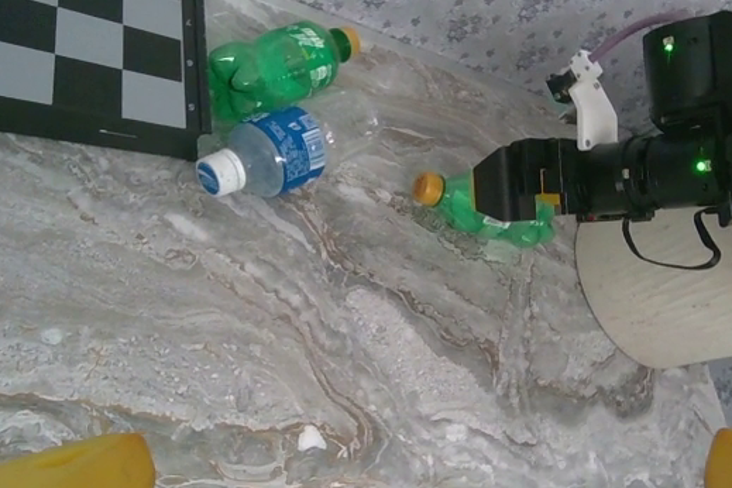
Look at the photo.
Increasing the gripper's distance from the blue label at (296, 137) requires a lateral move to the right.
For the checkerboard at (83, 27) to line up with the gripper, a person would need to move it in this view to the right.
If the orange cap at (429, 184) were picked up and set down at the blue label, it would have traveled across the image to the left.
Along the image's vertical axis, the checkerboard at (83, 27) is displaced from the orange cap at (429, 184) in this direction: up.
